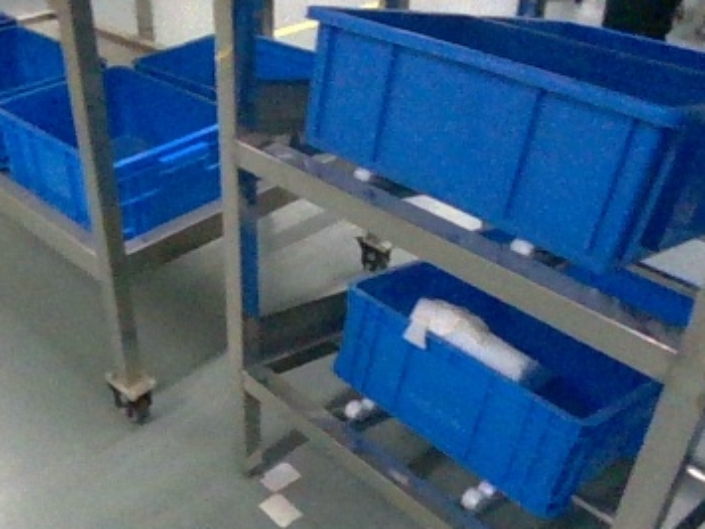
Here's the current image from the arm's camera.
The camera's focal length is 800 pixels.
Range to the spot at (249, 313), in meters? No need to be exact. 1.25 m
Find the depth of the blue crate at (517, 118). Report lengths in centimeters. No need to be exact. 85 cm
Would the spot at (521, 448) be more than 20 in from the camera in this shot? yes
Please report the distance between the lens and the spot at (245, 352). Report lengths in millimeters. 1281 mm
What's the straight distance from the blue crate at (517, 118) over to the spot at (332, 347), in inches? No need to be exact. 29 in
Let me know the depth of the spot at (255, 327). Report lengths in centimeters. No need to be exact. 128 cm
